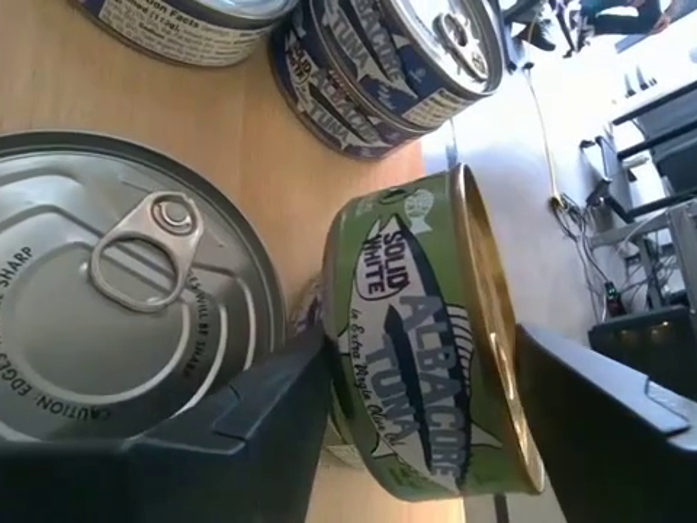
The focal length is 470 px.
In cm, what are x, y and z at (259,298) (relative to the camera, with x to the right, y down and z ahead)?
(-2.4, 1.0, 13.2)

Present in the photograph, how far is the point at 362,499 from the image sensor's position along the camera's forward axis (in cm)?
17.2

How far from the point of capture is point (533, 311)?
7.091ft

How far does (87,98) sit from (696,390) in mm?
2724

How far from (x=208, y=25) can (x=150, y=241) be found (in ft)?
0.268

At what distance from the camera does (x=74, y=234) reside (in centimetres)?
10.8

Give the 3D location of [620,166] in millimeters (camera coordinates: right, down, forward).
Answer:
(1988, -695, 3277)

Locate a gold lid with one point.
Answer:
[495, 326]

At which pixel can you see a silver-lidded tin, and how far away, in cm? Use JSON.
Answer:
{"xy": [84, 314], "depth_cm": 10.5}

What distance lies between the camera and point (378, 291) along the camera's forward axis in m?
0.096

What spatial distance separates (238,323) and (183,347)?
0.016m

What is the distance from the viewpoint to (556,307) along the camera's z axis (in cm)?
233.4

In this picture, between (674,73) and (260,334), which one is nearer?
(260,334)

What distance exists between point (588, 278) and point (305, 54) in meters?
2.918

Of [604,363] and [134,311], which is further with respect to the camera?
[134,311]

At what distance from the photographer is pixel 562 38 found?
3263mm

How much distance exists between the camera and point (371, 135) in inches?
7.98

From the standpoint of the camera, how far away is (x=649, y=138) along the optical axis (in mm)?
3193

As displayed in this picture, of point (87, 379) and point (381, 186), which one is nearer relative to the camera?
point (87, 379)
